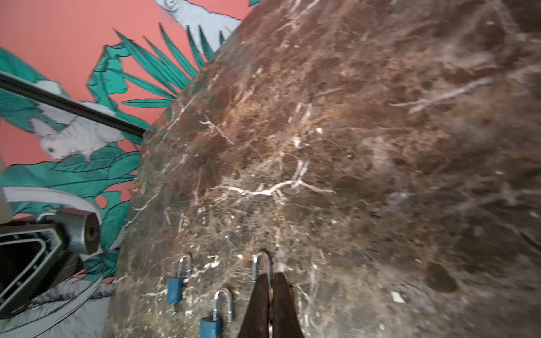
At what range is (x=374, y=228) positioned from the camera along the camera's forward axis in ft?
0.521

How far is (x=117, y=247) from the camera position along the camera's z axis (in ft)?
2.187

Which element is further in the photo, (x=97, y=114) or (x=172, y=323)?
(x=97, y=114)

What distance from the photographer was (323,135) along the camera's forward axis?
0.213 meters

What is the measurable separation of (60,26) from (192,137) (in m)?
0.407

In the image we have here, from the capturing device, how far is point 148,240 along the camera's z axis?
1.594ft

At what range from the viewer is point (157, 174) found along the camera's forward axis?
559 millimetres

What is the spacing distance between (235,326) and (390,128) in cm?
26.7

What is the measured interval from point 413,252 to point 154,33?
25.37 inches

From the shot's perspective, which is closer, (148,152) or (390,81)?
(390,81)

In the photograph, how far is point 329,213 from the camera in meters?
0.187

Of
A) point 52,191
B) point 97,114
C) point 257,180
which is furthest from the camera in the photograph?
point 97,114

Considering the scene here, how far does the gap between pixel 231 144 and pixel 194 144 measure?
0.480ft

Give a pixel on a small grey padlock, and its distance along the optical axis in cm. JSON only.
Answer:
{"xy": [80, 231], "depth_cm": 14.4}

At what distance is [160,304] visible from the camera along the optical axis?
1.213 ft

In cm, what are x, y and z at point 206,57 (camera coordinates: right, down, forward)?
(-17.1, -30.9, 52.9)

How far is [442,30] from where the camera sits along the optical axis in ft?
0.521

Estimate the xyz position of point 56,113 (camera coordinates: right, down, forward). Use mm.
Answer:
(-714, -196, 640)
